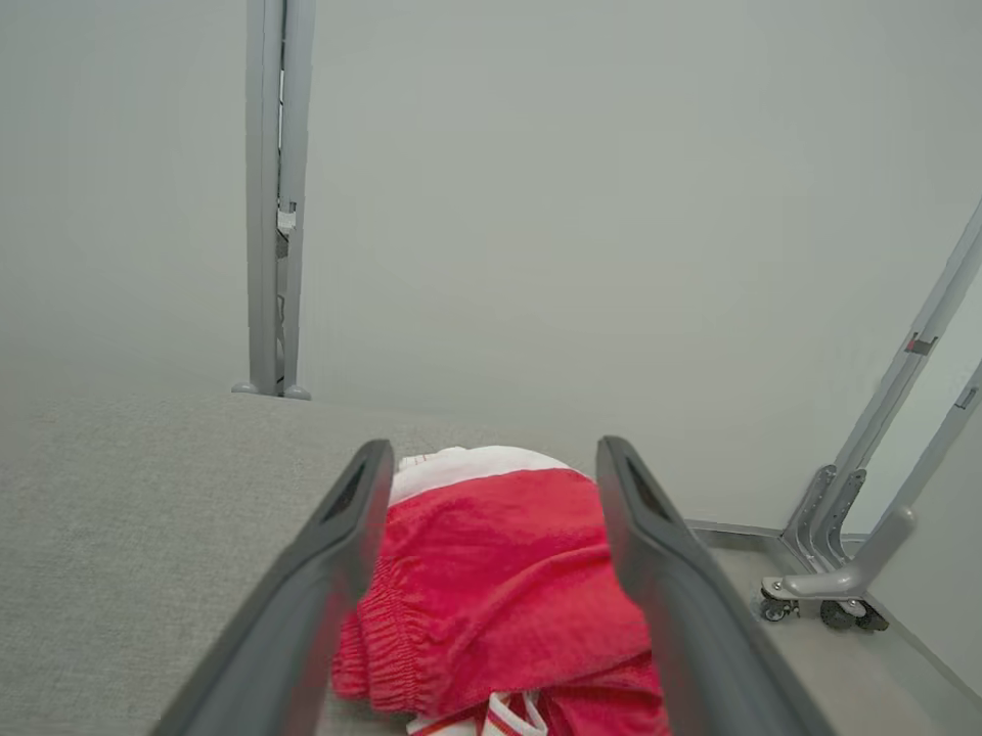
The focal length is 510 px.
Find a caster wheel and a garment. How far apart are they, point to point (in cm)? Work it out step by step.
Caster wheel: pixel (836, 616), depth ≈ 84.7 cm
Garment: pixel (494, 611), depth ≈ 22.0 cm
Offset in the image plane ≈ 67.9 cm
Depth offset = 84.7 − 22.0 = 62.7 cm
Distance = √(offset in the image plane² + depth offset²) = √(67.9² + 62.7²) = 92.4 cm
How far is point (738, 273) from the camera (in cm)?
73.9
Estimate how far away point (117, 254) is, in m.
0.624
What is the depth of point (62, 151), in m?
0.569
